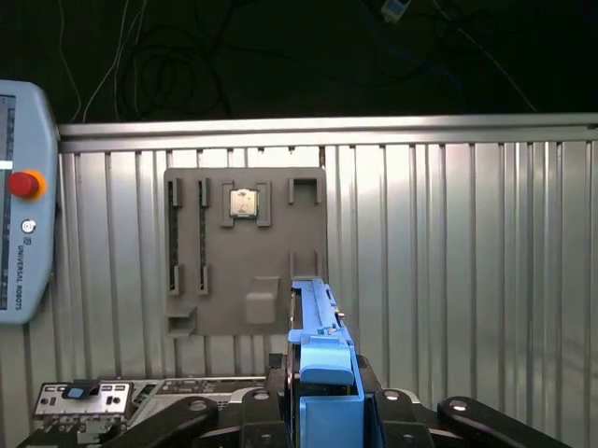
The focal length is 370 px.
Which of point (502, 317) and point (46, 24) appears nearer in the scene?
point (502, 317)

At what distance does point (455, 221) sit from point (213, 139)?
0.34 metres

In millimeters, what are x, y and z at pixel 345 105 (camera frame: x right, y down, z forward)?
(164, -440, 1310)

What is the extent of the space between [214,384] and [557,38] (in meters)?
1.60

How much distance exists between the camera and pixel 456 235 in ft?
1.62

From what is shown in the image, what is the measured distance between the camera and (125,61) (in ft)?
4.25

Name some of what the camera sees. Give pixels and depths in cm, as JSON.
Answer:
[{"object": "disk", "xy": [316, 314], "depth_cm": 17.9}, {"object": "pale blue-grey teach pendant", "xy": [23, 242], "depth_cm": 44.4}, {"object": "flat grey plastic fixture plate", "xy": [216, 279], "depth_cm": 47.9}, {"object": "small square processor chip", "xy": [244, 203], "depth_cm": 46.4}]

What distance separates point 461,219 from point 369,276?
0.474 ft

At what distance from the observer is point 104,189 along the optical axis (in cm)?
48.0

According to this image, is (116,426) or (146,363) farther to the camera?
(146,363)

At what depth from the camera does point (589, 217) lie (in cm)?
49.7

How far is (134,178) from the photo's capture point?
0.48 metres

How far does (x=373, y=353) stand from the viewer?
0.50 metres

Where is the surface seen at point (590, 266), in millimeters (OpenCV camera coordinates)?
(400, 52, 500)

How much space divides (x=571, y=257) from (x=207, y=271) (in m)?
0.49

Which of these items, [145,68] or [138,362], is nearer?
[138,362]

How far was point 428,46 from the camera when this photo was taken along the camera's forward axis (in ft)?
4.28

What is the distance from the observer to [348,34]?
4.246 feet
